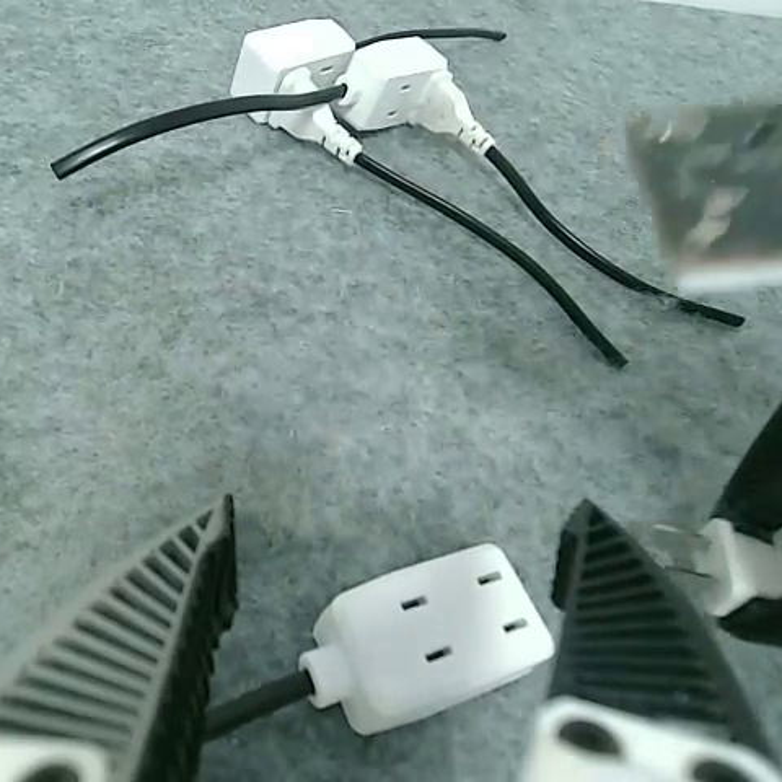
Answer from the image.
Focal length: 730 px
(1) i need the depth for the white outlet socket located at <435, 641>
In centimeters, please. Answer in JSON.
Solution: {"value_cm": 16.4}
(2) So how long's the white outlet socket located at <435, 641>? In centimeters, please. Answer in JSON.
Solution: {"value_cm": 5.9}
